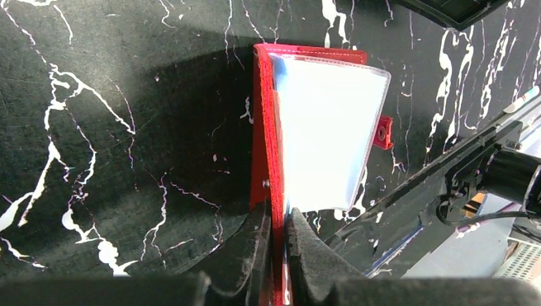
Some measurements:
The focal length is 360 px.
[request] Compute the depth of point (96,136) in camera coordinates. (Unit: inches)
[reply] 6.1 inches
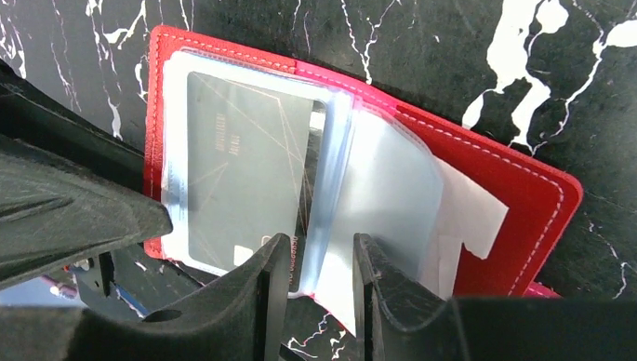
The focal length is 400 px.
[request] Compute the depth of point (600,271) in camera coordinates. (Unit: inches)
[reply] 4.5 inches
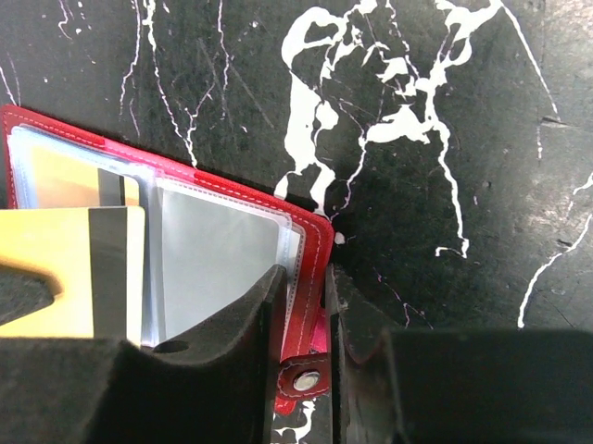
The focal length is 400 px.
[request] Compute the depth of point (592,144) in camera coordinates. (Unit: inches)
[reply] 4.0 inches
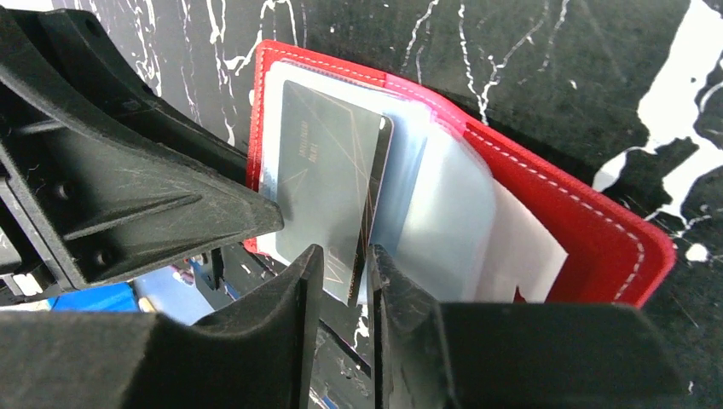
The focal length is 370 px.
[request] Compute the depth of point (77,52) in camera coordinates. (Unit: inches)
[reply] 5.9 inches
